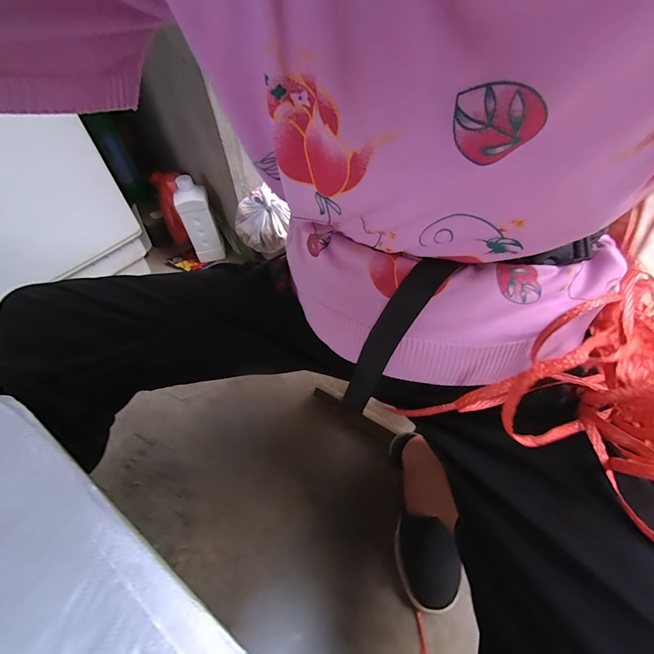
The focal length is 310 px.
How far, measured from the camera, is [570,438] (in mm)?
231

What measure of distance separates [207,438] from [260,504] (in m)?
0.153

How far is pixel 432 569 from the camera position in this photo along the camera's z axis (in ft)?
1.391

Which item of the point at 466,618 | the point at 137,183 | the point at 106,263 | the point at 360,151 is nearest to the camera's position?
the point at 360,151

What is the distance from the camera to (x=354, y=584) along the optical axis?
0.444m

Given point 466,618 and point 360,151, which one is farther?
point 466,618

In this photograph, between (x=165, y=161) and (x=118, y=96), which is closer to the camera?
(x=118, y=96)

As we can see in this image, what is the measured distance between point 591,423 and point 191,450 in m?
0.573

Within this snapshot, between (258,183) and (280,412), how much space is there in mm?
524

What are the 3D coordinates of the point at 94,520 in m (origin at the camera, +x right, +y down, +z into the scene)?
(-0.165, 0.138, 0.221)

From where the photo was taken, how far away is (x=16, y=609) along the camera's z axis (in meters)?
0.221

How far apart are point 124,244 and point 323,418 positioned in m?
0.587

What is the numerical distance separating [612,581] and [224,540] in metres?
0.479

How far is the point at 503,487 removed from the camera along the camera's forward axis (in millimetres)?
243

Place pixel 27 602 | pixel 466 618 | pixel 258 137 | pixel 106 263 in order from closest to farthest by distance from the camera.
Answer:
pixel 258 137
pixel 27 602
pixel 466 618
pixel 106 263

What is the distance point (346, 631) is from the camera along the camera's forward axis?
0.412 meters

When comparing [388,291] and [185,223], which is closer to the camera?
[388,291]

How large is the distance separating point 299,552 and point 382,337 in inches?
16.18

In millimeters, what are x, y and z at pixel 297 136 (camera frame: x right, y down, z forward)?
(-17, -108, 176)

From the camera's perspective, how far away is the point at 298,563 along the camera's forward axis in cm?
46.3

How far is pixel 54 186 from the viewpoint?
57.2 centimetres

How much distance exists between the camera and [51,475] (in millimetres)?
247

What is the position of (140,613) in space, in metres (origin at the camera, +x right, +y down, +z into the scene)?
(-0.117, 0.180, 0.195)
